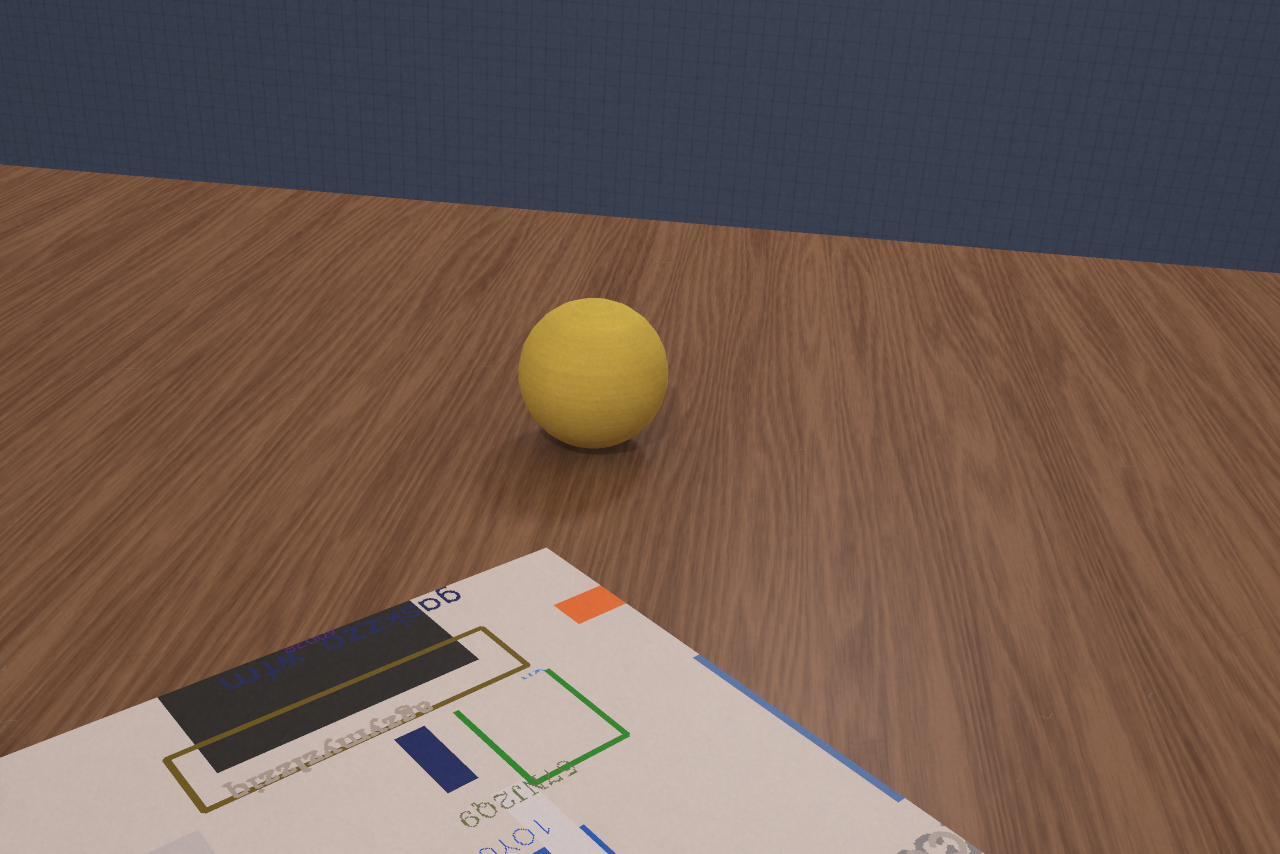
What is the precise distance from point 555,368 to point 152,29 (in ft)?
8.909

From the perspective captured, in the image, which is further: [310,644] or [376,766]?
[310,644]

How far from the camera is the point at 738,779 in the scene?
0.691ft

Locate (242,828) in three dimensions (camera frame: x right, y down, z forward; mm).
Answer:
(-62, 63, 194)

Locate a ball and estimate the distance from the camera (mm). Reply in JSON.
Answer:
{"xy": [593, 373], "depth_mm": 333}

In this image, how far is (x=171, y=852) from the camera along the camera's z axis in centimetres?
18.9

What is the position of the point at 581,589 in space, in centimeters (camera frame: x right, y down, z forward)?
(-1.2, 3.4, 26.0)

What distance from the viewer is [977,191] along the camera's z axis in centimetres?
249.7

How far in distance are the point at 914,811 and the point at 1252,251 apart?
8.368 ft

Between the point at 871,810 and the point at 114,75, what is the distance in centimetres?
294.9

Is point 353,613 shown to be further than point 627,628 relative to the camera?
Yes

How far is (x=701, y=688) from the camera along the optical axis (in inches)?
9.15

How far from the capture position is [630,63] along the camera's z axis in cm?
252.6

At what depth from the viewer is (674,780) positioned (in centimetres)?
21.0

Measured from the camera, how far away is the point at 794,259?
53.1 centimetres

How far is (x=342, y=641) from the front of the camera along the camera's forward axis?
240mm

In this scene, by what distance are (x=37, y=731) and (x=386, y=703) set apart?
72 millimetres

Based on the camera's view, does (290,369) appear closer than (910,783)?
No
